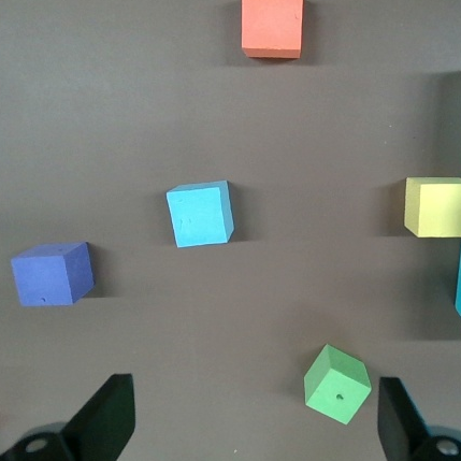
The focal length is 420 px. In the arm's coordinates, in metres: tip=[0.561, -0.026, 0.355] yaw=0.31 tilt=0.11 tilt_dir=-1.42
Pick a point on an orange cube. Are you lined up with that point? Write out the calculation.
Orange cube: pixel (271, 2)
Going straight down, the gripper lands at: (280, 218)
Offset right in the picture ≈ -0.003 m
Offset up in the picture ≈ 0.226 m
Picture right, in the arm's axes = (cos(yaw), sin(yaw)) = (cos(0.31), sin(0.31)) = (0.952, 0.305)
Picture up, in the arm's axes = (-sin(yaw), cos(yaw)) = (-0.305, 0.952)
Move = offset right × picture right + offset up × picture up = -0.003 × (0.952, 0.305) + 0.226 × (-0.305, 0.952) = (-0.072, 0.214) m
New position = tip + move = (0.561, -0.026) + (-0.072, 0.214) = (0.489, 0.188) m
Distance to move = √((-0.072)² + 0.214²) = 0.226 m
Lined up (within 0.02 m)? 0.226 ≥ 0.02, so no
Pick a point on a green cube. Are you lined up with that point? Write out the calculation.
Green cube: pixel (335, 380)
Going straight down, the gripper lands at: (280, 218)
Offset right in the picture ≈ 0.065 m
Offset up in the picture ≈ -0.192 m
Picture right, in the arm's axes = (cos(yaw), sin(yaw)) = (cos(0.31), sin(0.31)) = (0.952, 0.305)
Picture up, in the arm's axes = (-sin(yaw), cos(yaw)) = (-0.305, 0.952)
Move = offset right × picture right + offset up × picture up = 0.065 × (0.952, 0.305) + (-0.192) × (-0.305, 0.952) = (0.120, -0.163) m
New position = tip + move = (0.561, -0.026) + (0.120, -0.163) = (0.681, -0.189) m
Distance to move = √(0.120² + (-0.163)²) = 0.202 m
Lined up (within 0.02 m)? 0.202 ≥ 0.02, so no
